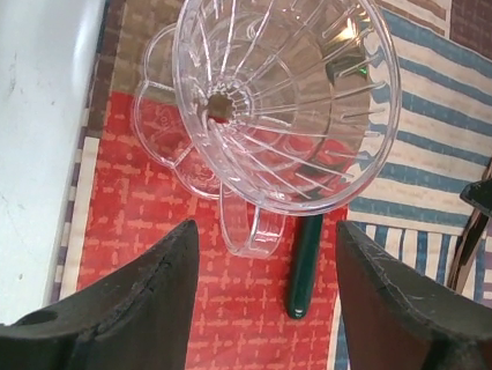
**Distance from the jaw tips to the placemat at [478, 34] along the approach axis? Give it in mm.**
I'd say 242 millimetres.

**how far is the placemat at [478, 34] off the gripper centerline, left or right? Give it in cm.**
Maybe 17.3 centimetres right.

